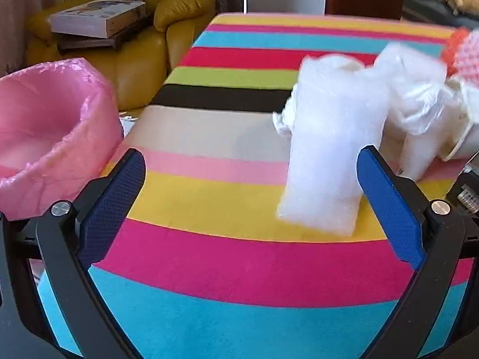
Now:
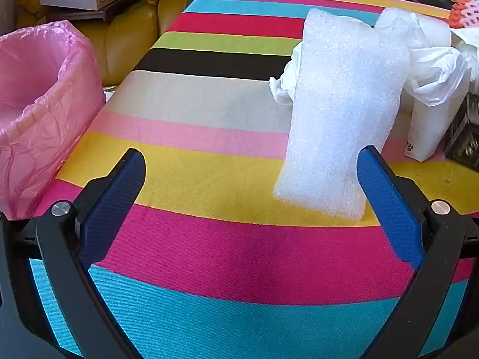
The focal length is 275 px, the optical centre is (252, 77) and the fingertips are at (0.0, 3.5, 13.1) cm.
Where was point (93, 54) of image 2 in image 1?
[111, 91]
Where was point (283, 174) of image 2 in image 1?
[284, 198]
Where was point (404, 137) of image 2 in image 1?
[396, 161]
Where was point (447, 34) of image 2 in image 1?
[438, 69]
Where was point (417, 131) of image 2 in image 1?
[408, 157]
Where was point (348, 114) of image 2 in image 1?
[337, 149]
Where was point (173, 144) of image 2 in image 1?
[188, 174]
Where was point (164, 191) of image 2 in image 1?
[182, 214]
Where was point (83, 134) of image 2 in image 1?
[107, 165]
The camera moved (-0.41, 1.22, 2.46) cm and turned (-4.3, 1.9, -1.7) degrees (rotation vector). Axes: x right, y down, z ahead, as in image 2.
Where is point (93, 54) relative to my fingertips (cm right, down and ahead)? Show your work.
In image 1: (111, 91)
Lens distortion: too large to triangulate
Estimated depth ≈ 21.2 cm
Right of the camera ≈ -14.0 cm
Down from the camera ≈ -2.0 cm
From the fingertips = (right, down, depth) − fingertips = (-14.0, -2.0, 21.2) − (0.0, 3.5, 13.1) = (-14.0, -5.5, 8.1) cm
Would the fingertips close on that exact spot? no
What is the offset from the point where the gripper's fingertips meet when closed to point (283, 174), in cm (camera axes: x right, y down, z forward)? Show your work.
In image 1: (284, 198)
Lens distortion: small
Corrected for the turn = (284, 198) rotated by (4.3, -1.9, 1.7) degrees = (271, 175)
Shift in x = 271 − 283 = -12 px
Pixels from centre = 271 − 252 = 19 px
Depth = (focal length × move right − pixels from centre × move ahead) / shift = (275 × (-0.41) − 19 × 2.46) / (-12) = (-112.75 − 46.74) / (-12) = -159.49 / (-12) = 13.3 cm
Right of the camera ≈ 1.5 cm
Down from the camera ≈ 4.9 cm
From the fingertips = (right, down, depth) − fingertips = (1.5, 4.9, 13.3) − (0.0, 3.5, 13.1) = (1.5, 1.4, 0.2) cm
Would the fingertips close on that exact spot? maybe
